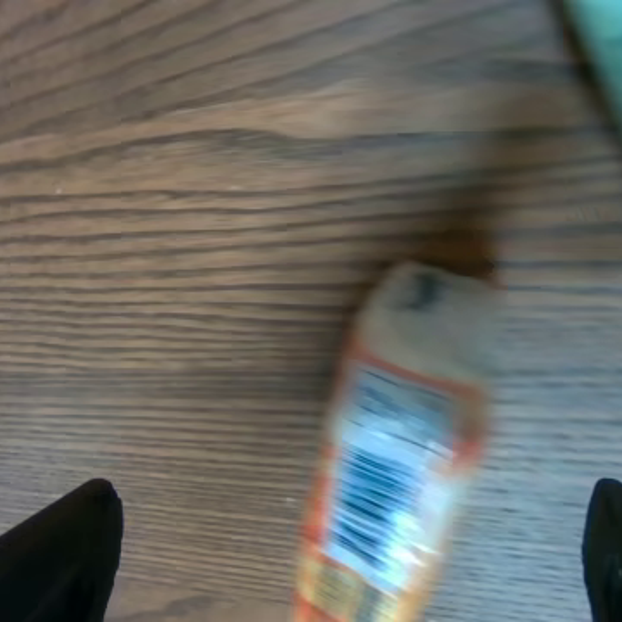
For alignment with the barcode located at (379, 481), what lateral step should the arm take?
0.9 cm to the right
How far must you still advance to be level with the barcode located at (379, 481)?
2.8 cm
